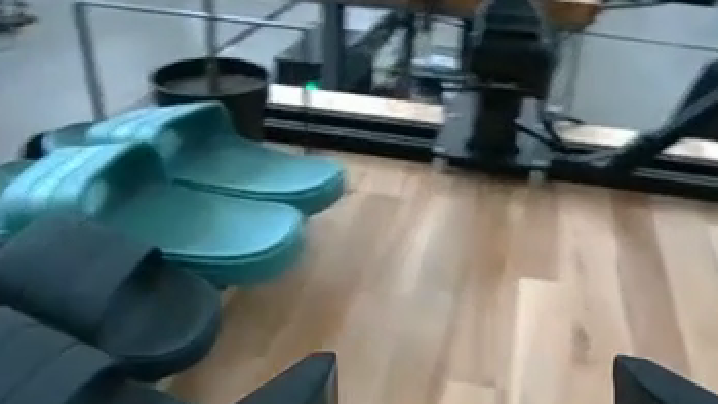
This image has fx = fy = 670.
Q1. Check if the point at (161, 91) is closer to camera than the teal slides at (165, 181). (Y/N)
A1. N

Q2. Can you tell how far the point at (68, 56) is from the camera?
A2. approximately 4227 mm

Q3. Going by depth from the camera, is the point at (13, 361) the nearer one relative to the point at (374, 3)? (Y/N)
A3. Y

Q4. With the point at (202, 206) as zero, what's the depth of the point at (433, 185)?
A4. approximately 219 mm

Q5. How far off is the teal slides at (165, 181) from the point at (161, 91)?
A5. approximately 164 mm

Q6. If I drew a straight line from the point at (68, 56) to the point at (13, 361), how long would it be?
A6. approximately 4293 mm

Q7. please estimate depth for the point at (306, 294)
A7. approximately 568 mm

